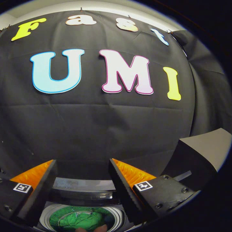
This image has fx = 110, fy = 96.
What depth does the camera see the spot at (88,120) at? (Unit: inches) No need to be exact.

22 in

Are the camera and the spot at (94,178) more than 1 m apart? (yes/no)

no

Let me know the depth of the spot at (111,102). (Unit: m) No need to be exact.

0.60 m

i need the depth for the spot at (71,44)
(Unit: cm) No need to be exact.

47 cm

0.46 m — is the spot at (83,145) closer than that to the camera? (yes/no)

no

